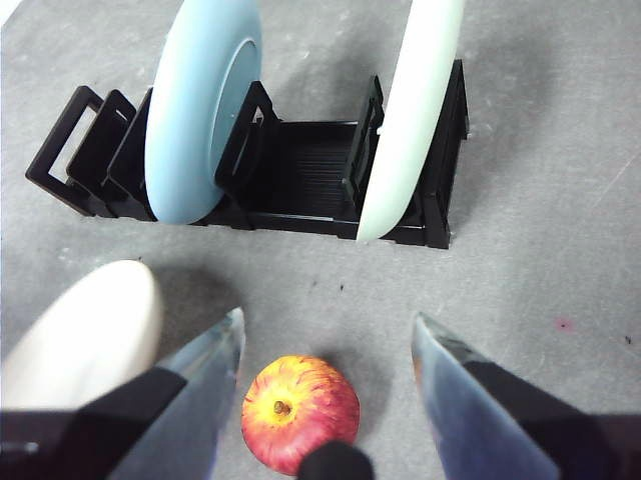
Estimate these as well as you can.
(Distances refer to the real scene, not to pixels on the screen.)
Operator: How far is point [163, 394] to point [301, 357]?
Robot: 20.6 cm
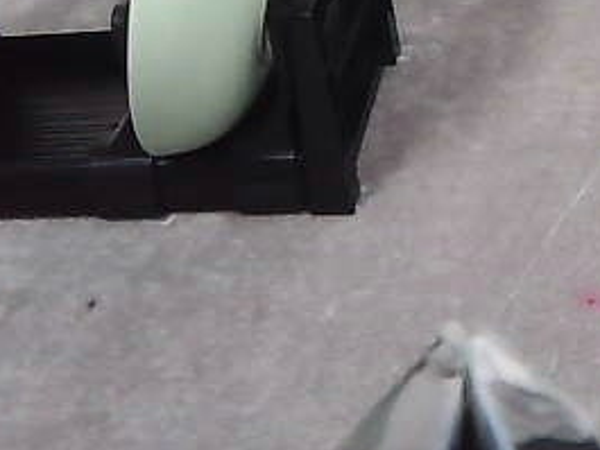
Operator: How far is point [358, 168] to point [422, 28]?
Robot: 11.1 cm
